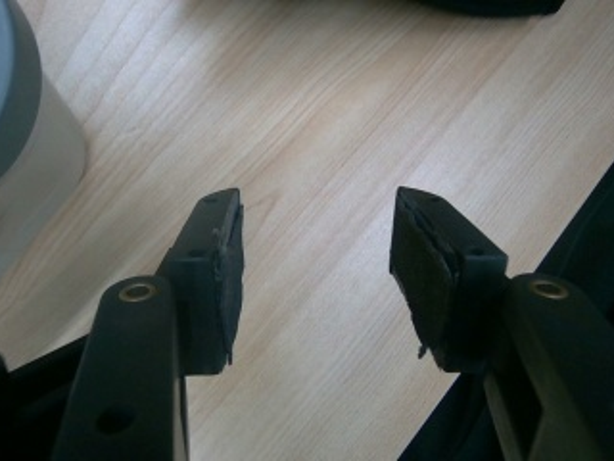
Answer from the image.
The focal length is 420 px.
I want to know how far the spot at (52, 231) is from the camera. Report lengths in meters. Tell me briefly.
Measured from the camera, the spot at (52, 231) is 0.169 meters away.
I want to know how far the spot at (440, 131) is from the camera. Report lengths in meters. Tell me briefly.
Measured from the camera, the spot at (440, 131) is 0.210 meters away.
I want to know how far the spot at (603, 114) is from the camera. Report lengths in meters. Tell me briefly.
Measured from the camera, the spot at (603, 114) is 0.232 meters away.
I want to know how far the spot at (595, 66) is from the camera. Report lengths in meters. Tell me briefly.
Measured from the camera, the spot at (595, 66) is 0.233 meters away.
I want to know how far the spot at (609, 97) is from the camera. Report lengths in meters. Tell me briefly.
Measured from the camera, the spot at (609, 97) is 0.234 meters away.
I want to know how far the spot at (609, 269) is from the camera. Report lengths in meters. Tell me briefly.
Measured from the camera, the spot at (609, 269) is 0.252 meters away.
